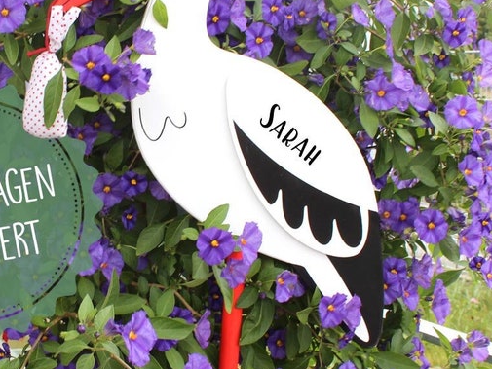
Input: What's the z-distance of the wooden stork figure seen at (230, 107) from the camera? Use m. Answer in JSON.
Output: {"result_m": 0.882}
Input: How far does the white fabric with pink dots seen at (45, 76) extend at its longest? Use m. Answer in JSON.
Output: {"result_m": 0.093}
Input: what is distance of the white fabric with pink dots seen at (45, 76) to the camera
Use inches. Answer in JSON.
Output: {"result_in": 34.2}
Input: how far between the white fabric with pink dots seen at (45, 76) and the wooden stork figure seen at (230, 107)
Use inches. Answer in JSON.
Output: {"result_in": 5.1}
